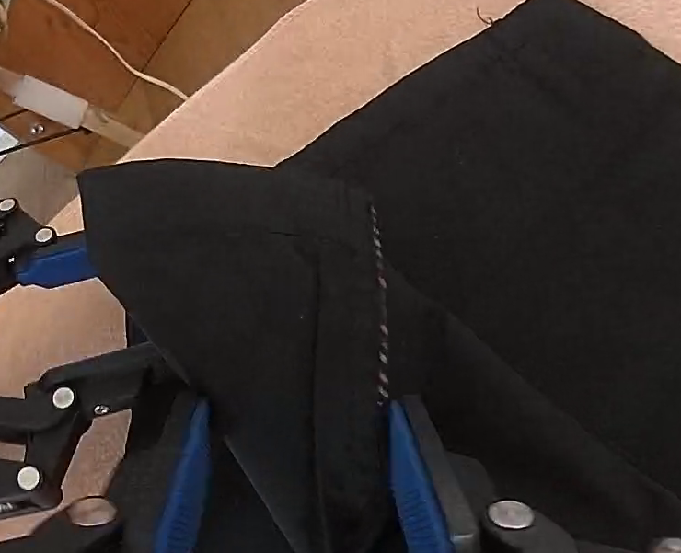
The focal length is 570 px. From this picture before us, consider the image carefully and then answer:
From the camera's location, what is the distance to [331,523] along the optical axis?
4.91 inches

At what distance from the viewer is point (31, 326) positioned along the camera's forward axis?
259 millimetres

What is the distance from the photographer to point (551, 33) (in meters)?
0.174

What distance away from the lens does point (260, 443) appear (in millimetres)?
123

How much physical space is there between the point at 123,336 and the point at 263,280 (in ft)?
0.357

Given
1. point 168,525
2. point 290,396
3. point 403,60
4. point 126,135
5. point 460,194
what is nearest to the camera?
point 168,525

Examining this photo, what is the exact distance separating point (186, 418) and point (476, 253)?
88 millimetres

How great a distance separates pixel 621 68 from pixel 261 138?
0.146 metres

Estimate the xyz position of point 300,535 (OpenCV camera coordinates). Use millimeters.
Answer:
(-9, 62, 126)

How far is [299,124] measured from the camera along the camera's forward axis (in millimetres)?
224

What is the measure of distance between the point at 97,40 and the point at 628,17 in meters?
1.180

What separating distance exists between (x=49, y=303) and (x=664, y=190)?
26.9cm

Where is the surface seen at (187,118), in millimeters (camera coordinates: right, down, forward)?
(-79, -82, 279)

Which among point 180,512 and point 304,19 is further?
point 304,19

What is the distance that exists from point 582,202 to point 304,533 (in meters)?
0.110

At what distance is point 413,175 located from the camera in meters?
0.175

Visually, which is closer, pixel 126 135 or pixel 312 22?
pixel 312 22

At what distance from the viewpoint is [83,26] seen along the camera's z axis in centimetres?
103.2

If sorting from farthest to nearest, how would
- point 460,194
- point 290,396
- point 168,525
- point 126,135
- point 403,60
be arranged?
point 126,135 → point 403,60 → point 460,194 → point 290,396 → point 168,525

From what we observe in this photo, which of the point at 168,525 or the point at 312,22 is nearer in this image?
the point at 168,525

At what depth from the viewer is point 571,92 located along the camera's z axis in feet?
0.525

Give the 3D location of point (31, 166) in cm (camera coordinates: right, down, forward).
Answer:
(-72.0, -25.8, 117.0)

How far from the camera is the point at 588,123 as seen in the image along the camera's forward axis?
0.498 feet
